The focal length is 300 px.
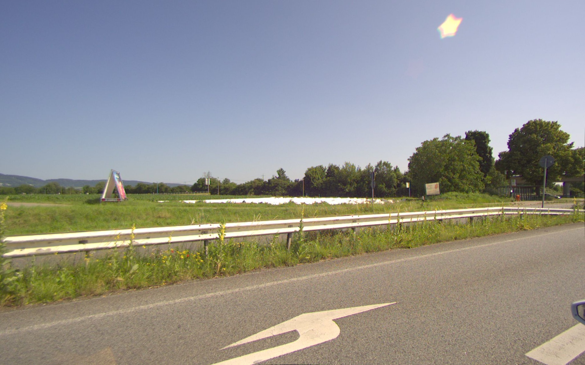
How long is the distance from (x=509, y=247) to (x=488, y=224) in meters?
3.30

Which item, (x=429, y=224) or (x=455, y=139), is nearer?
(x=429, y=224)

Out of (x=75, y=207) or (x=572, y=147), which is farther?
(x=572, y=147)

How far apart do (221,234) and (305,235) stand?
2.38 metres

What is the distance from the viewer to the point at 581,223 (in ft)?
39.1

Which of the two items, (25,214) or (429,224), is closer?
(429,224)

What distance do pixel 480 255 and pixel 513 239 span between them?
288 cm

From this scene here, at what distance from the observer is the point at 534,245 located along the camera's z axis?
7.54 m

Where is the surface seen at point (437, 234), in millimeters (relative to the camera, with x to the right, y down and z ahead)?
(4101, 1392, 8609)

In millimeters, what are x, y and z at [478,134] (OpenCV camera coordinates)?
(34043, -9023, 55665)

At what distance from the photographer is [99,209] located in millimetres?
16684

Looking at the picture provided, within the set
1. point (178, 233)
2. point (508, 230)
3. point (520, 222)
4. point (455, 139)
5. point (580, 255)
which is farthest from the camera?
point (455, 139)

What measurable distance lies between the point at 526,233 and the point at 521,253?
354 centimetres

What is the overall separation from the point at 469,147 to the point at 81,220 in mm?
55458

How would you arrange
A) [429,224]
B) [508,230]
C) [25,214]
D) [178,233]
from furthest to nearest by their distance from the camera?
[25,214]
[508,230]
[429,224]
[178,233]

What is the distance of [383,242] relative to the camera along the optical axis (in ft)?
24.6

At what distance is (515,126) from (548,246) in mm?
64998

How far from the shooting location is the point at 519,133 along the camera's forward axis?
56005mm

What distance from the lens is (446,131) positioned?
47.7 meters

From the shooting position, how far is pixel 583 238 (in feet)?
28.7

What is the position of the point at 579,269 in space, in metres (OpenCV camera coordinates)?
(5.16, 1.47, 5.43)

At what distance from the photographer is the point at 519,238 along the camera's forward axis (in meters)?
8.52

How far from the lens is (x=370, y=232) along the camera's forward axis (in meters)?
8.73
